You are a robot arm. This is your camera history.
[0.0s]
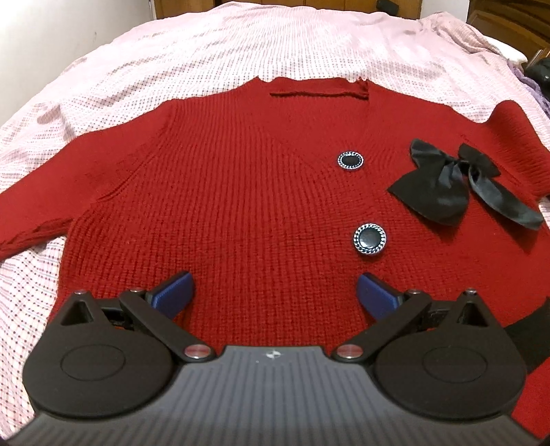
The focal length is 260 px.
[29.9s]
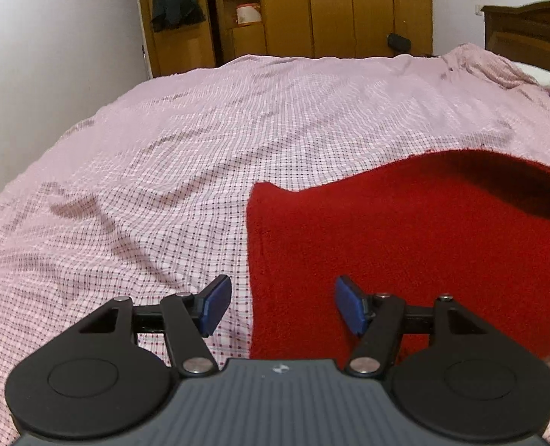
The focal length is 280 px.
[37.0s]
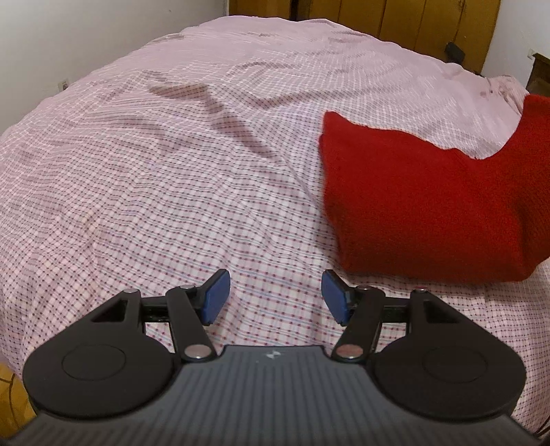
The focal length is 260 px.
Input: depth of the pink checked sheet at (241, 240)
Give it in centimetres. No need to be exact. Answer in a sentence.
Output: Relative to the camera, the pink checked sheet at (241, 240) sits at a depth of 21 cm.
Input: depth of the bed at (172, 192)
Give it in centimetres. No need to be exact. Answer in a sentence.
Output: The bed at (172, 192) appears at a camera distance of 25 cm.
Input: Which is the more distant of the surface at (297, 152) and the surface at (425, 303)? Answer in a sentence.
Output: Of the two, the surface at (297, 152) and the surface at (425, 303), the farther is the surface at (297, 152).
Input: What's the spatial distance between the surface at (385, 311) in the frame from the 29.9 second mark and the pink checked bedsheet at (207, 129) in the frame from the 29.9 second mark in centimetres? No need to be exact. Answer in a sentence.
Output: The straight-line distance between the surface at (385, 311) in the frame from the 29.9 second mark and the pink checked bedsheet at (207, 129) in the frame from the 29.9 second mark is 46 cm.
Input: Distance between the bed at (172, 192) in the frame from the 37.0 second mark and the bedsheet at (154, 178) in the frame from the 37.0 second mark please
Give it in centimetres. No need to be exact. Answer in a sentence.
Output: The bed at (172, 192) in the frame from the 37.0 second mark and the bedsheet at (154, 178) in the frame from the 37.0 second mark are 3 cm apart.
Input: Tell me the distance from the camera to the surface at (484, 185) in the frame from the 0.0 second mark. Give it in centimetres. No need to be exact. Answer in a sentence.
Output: Measured from the camera, the surface at (484, 185) in the frame from the 0.0 second mark is 18 cm away.
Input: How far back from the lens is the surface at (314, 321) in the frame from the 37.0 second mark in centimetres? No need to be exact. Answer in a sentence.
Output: Measured from the camera, the surface at (314, 321) in the frame from the 37.0 second mark is 17 cm away.
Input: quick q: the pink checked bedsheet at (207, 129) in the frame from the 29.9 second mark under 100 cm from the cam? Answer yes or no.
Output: yes
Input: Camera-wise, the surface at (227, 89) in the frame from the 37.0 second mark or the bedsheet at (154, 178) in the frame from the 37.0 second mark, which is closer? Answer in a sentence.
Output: Between the surface at (227, 89) in the frame from the 37.0 second mark and the bedsheet at (154, 178) in the frame from the 37.0 second mark, the one that comes first in depth is the bedsheet at (154, 178) in the frame from the 37.0 second mark.
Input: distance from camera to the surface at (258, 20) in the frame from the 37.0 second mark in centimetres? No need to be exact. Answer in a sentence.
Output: As far as I can tell, the surface at (258, 20) in the frame from the 37.0 second mark is 100 cm from the camera.
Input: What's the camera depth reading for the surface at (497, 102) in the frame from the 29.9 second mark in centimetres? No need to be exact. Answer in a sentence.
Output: The camera is separated from the surface at (497, 102) in the frame from the 29.9 second mark by 54 cm.
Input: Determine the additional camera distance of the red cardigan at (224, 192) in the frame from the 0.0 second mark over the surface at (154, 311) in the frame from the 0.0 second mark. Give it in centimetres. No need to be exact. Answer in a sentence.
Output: Behind the surface at (154, 311) in the frame from the 0.0 second mark, at a greater camera distance, sits the red cardigan at (224, 192) in the frame from the 0.0 second mark, by 11 cm.
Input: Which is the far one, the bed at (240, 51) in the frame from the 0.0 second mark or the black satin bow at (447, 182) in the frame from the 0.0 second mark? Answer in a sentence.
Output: Depth comparison of the bed at (240, 51) in the frame from the 0.0 second mark and the black satin bow at (447, 182) in the frame from the 0.0 second mark: the farther is the bed.
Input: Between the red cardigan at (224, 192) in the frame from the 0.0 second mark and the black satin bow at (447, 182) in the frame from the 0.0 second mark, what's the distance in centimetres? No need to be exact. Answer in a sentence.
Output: Measured in 3D, the distance from the red cardigan at (224, 192) in the frame from the 0.0 second mark to the black satin bow at (447, 182) in the frame from the 0.0 second mark is 19 cm.
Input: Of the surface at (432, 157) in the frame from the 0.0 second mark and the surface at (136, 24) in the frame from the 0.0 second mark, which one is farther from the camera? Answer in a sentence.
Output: Of the surface at (136, 24) in the frame from the 0.0 second mark and the surface at (432, 157) in the frame from the 0.0 second mark, the one farther from the camera is the surface at (136, 24) in the frame from the 0.0 second mark.
